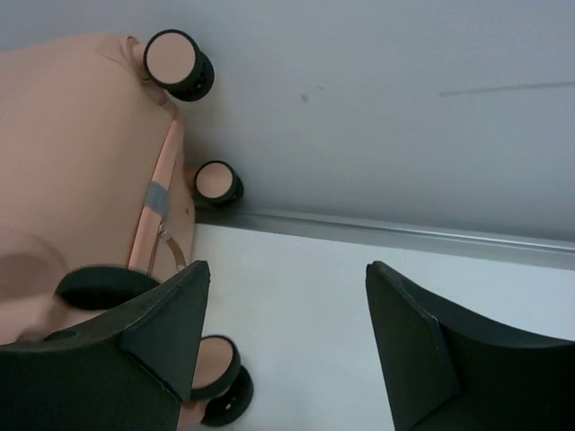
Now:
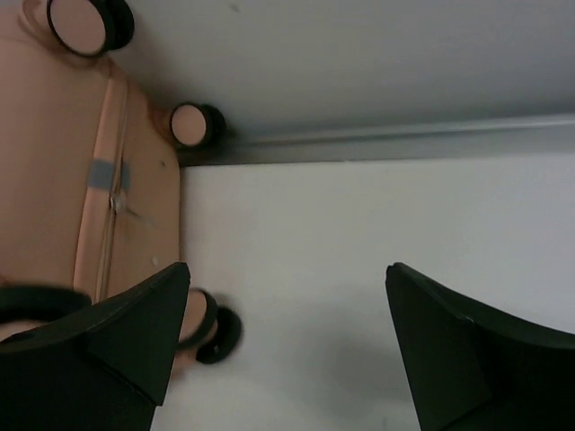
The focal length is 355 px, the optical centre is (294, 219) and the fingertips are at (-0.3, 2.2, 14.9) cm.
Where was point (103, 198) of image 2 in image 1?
[156, 221]
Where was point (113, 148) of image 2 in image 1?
[169, 178]
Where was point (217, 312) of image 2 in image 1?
[239, 364]
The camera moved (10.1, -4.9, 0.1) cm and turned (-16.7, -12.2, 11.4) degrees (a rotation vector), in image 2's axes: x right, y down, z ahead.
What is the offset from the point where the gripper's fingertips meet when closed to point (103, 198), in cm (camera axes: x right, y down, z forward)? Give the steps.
Same point in image 1: (156, 221)
Lens distortion: small
Without the rotation = (156, 221) rotated by (16.7, 12.2, -11.4) degrees = (227, 138)
Disparity in x = 227 − 103 = 124 px
Pixels from centre = 227 − 294 = -67 px
Depth = (focal length × move right − pixels from centre × move ahead) / disparity = (355 × 10.1 − (-67) × 0.1) / 124 = (3585.5 − (-6.7)) / 124 = 3592.2 / 124 = 29.0 cm
Right of the camera = (x − centre x) × depth / focal length = (103 − 294) × 29.0 / 355 = -15.6 cm
Down from the camera = (y − centre y) × depth / focal length = (198 − 219) × 29.0 / 355 = -1.7 cm
From the fingertips = (right, down, depth) − fingertips = (-15.6, -1.7, 29.0) − (-0.3, 2.2, 14.9) = (-15.3, -3.9, 14.1) cm
Would the fingertips close on that exact spot? no
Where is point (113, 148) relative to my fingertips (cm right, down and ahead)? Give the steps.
Same point in image 1: (169, 178)
Lens distortion: small
Without the rotation = (169, 178) rotated by (16.7, 12.2, -11.4) degrees = (228, 91)
Disparity in x = 228 − 113 = 115 px
Pixels from centre = 228 − 294 = -66 px
Depth = (focal length × move right − pixels from centre × move ahead) / disparity = (355 × 10.1 − (-66) × 0.1) / 115 = (3585.5 − (-6.6)) / 115 = 3592.1 / 115 = 31.2 cm
Right of the camera ≈ -16.0 cm
Down from the camera ≈ -6.4 cm
From the fingertips = (right, down, depth) − fingertips = (-16.0, -6.4, 31.2) − (-0.3, 2.2, 14.9) = (-15.7, -8.6, 16.3) cm
Would the fingertips close on that exact spot? no
